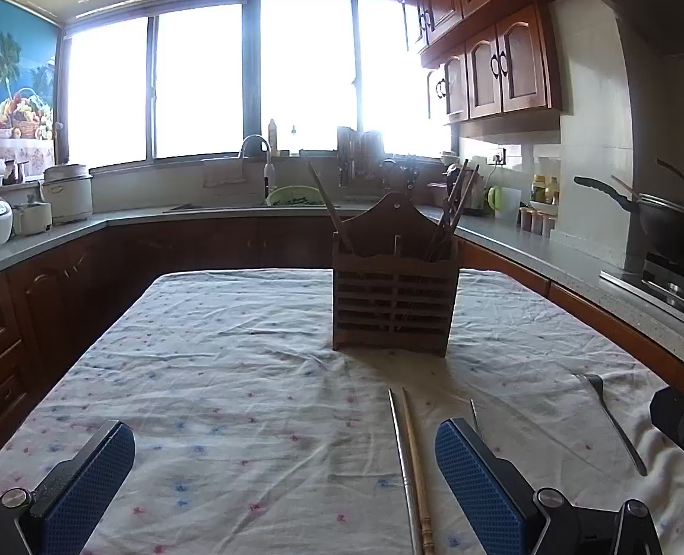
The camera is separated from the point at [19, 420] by 0.72 metres.
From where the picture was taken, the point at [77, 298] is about 1.17 metres away.
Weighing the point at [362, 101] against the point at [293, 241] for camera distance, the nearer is the point at [293, 241].
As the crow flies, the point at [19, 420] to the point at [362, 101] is 2.39 metres.
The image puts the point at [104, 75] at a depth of 1.82 metres.
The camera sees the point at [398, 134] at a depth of 2.23 metres.
